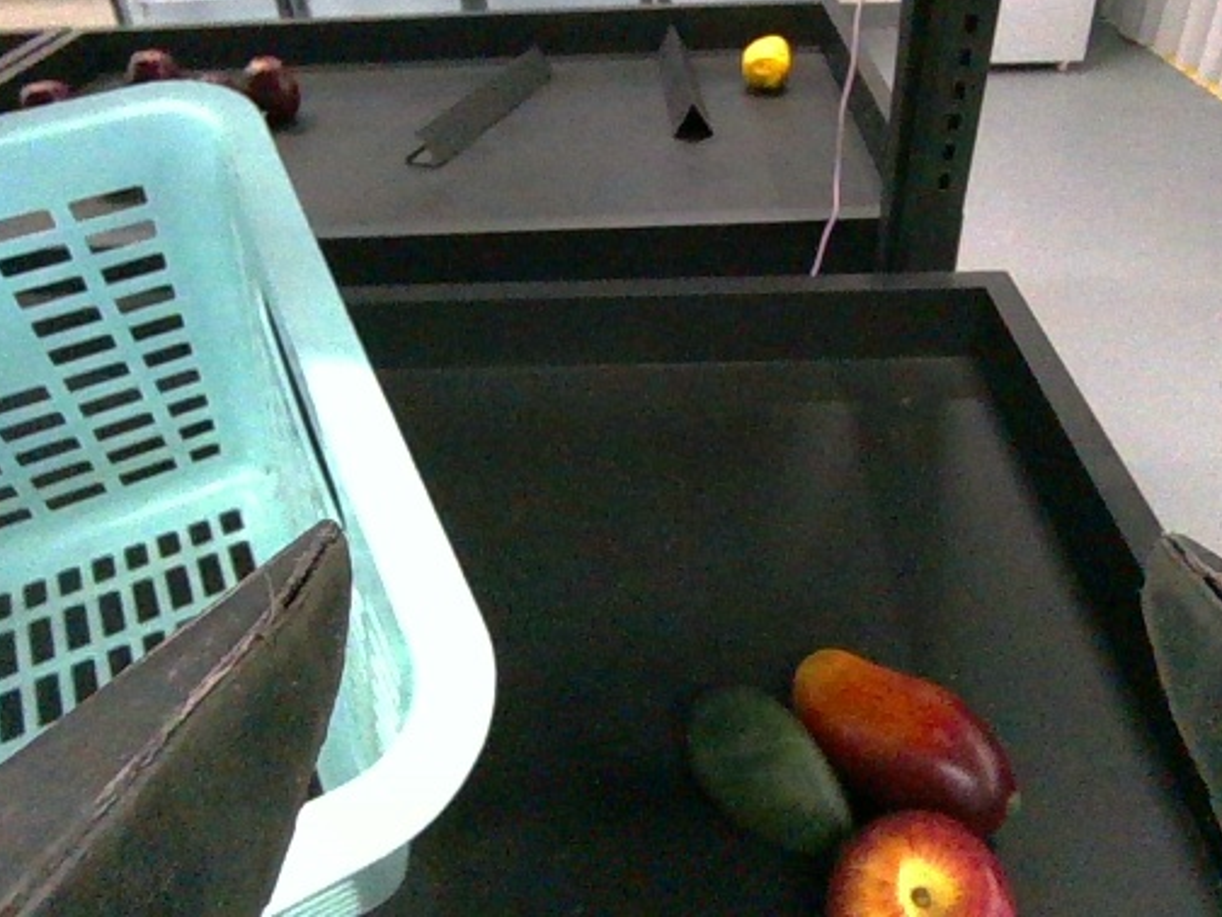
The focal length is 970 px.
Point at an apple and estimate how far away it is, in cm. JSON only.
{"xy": [915, 872], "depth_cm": 40.8}
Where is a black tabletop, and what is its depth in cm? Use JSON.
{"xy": [740, 483], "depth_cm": 72.6}
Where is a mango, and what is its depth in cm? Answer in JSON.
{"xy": [908, 736], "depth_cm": 48.3}
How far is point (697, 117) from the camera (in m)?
1.070
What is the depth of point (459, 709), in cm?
19.5
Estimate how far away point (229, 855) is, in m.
0.078
